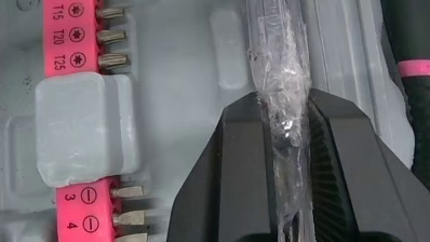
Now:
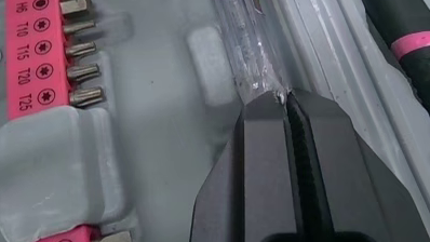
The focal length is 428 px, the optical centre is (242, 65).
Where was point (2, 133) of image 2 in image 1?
[39, 89]
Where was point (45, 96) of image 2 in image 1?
[77, 59]
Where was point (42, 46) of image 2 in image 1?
[75, 9]
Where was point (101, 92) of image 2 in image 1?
[125, 59]
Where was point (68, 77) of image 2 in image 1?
[98, 40]
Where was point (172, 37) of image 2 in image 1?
[196, 10]
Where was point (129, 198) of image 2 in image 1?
[143, 157]
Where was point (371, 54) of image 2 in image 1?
[375, 71]
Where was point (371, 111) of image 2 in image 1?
hidden
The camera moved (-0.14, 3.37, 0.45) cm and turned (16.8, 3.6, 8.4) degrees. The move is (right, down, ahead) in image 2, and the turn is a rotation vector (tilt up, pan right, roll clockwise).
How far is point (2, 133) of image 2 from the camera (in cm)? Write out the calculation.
In image 1: (39, 89)
Lens distortion: small
With the camera's turn undone = (39, 89) rotated by (-16.8, -3.6, -8.4) degrees = (4, 260)
Shift in y = 260 - 133 = 127 px
Pixels from centre = 260 - 65 = 195 px
Depth = (focal length × move down - pixels from centre × move ahead) / shift = (428 × 3.37 - 195 × 0.45) / 127 = (1442.36 - 87.75) / 127 = 1354.61 / 127 = 10.7 cm
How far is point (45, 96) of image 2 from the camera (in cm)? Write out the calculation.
In image 1: (77, 59)
Lens distortion: small
With the camera's turn undone = (77, 59) rotated by (-16.8, -3.6, -8.4) degrees = (47, 218)
Shift in y = 218 - 96 = 122 px
Pixels from centre = 218 - 65 = 153 px
Depth = (focal length × move down - pixels from centre × move ahead) / shift = (428 × 3.37 - 153 × 0.45) / 122 = (1442.36 - 68.85) / 122 = 1373.51 / 122 = 11.3 cm
